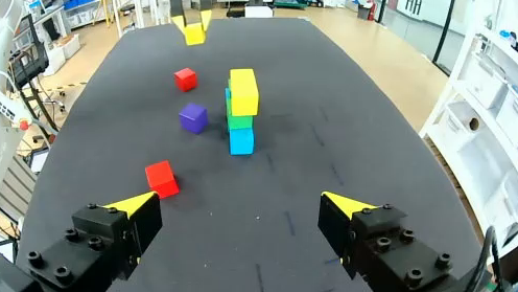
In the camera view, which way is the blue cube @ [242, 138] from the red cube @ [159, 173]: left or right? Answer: Right
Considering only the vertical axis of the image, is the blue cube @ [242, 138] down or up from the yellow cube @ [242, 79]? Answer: Down
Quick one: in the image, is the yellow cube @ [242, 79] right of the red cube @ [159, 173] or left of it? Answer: Right
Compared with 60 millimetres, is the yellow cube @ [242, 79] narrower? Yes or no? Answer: Yes
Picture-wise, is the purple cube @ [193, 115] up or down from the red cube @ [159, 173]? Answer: Up
